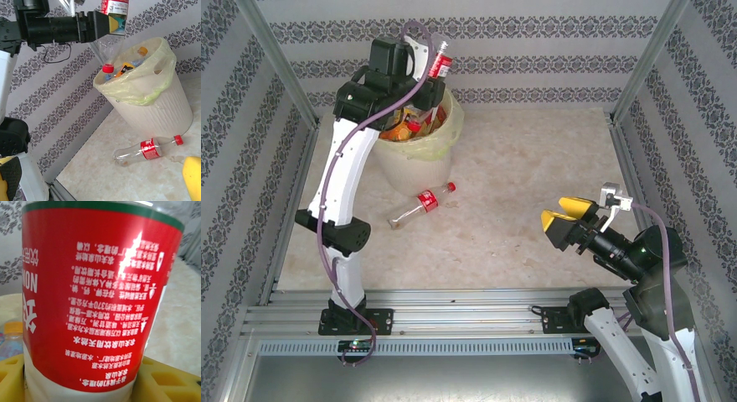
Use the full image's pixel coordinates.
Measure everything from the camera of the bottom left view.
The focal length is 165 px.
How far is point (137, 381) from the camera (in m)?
0.073
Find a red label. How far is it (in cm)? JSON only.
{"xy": [92, 297], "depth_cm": 4.5}
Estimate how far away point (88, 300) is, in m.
0.046
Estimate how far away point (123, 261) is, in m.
0.043
